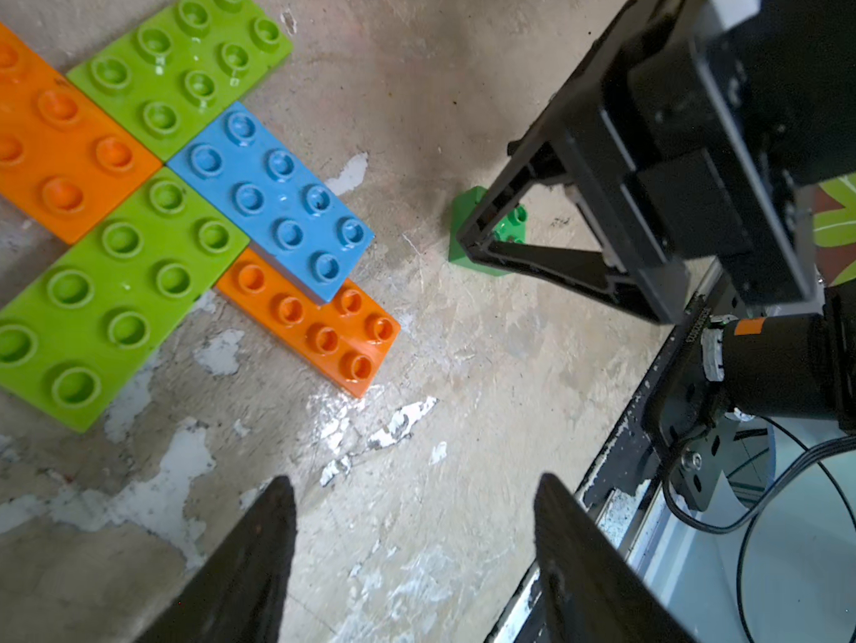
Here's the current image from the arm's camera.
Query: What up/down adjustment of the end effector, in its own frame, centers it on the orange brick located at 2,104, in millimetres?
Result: 73 mm up
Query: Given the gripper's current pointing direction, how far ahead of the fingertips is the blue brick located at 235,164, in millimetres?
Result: 74 mm
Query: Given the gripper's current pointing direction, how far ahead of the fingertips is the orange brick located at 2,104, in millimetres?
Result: 51 mm
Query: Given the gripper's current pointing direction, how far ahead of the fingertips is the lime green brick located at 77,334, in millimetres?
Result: 26 mm
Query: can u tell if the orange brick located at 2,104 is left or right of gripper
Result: left
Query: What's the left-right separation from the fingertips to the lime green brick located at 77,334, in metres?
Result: 0.087 m to the left
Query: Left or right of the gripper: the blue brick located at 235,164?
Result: left
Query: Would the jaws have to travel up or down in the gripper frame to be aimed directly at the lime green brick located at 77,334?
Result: up
